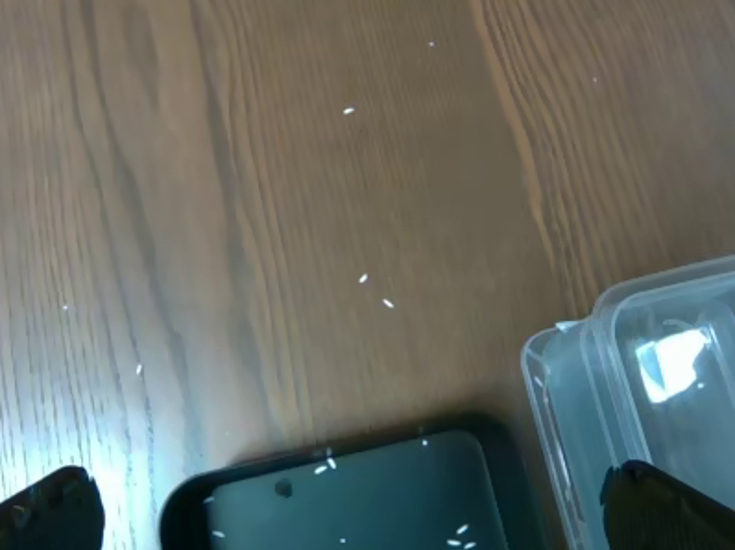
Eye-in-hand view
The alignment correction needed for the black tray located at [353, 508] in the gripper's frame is 0.003 m to the right and 0.184 m down.
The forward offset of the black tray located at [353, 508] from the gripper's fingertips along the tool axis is 0.173 m.
